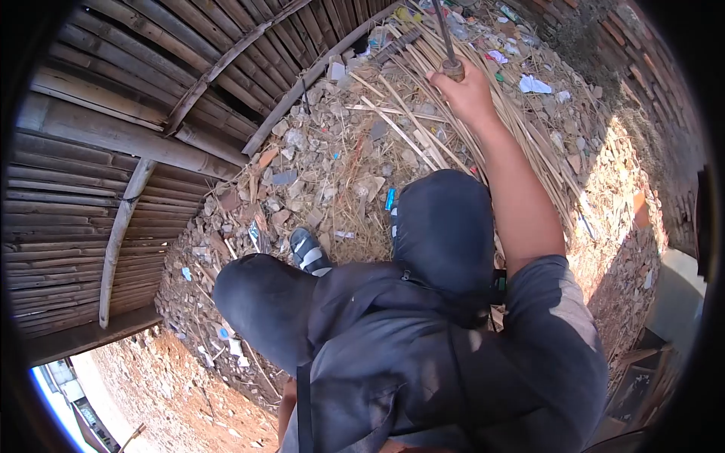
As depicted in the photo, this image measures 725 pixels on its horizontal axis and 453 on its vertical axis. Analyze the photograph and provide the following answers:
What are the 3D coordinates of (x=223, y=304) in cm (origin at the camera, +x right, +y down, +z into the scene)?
(-25.8, 15.4, 36.8)

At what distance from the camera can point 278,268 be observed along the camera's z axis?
1.409 ft

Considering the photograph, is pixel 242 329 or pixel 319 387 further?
pixel 242 329

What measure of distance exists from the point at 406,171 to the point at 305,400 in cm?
69.6

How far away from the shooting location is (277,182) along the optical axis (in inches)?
29.83

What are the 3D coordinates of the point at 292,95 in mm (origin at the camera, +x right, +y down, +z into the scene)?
(-233, -441, 695)

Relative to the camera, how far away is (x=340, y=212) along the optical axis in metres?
0.720

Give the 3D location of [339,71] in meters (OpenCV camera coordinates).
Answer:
(-0.073, -0.558, 0.724)

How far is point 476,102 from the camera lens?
0.260 meters

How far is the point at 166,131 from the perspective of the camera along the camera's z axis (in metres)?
0.413

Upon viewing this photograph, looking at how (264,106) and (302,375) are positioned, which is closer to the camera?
(302,375)

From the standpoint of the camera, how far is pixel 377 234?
743 millimetres

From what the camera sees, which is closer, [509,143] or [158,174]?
[509,143]

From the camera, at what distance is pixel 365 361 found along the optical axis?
279 millimetres

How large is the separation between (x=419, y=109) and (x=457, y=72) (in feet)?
1.641

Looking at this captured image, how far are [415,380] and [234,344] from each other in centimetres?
90.4

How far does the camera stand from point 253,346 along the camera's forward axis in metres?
0.371

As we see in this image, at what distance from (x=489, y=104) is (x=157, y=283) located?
134.4cm

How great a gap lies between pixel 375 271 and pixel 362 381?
0.570 feet

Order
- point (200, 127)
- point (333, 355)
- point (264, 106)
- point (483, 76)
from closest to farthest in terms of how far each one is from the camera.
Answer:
point (483, 76), point (333, 355), point (200, 127), point (264, 106)

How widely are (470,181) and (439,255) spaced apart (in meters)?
0.129

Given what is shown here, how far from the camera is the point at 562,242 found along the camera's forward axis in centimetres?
24.5

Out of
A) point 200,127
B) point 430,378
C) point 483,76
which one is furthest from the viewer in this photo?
point 200,127
